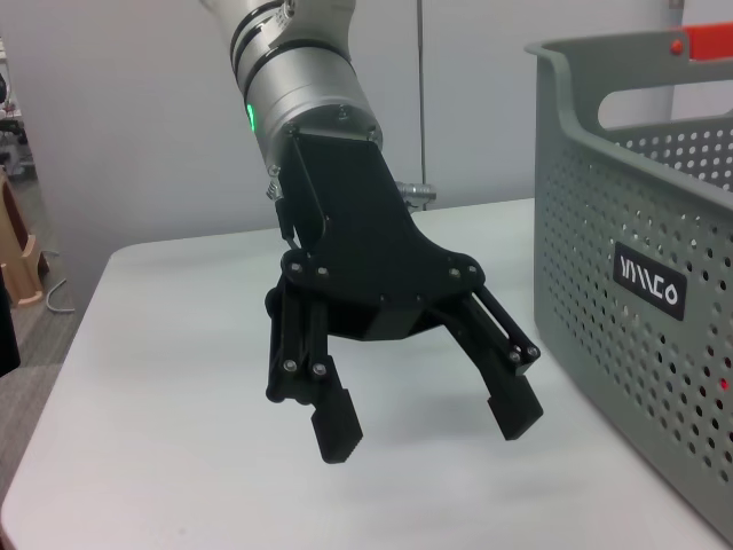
Q: Estimate the camera's range to point (397, 177).
A: Around 0.774 metres
Q: What's the distance from my viewpoint to point (275, 527)?
A: Around 0.344 metres
Q: Out of point (260, 83) and point (213, 228), which one is the farther away?
A: Point (213, 228)
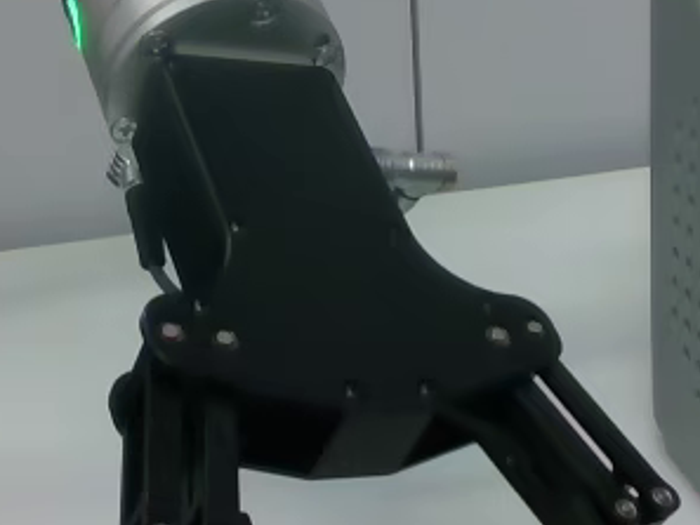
Q: Estimate the camera's range to point (114, 514).
A: Around 0.479 metres
Q: What's the distance from my viewpoint to point (646, 429)?
A: Around 0.505 metres
Q: Out of point (27, 455) and point (55, 62), which one is the farther away?
A: Point (55, 62)
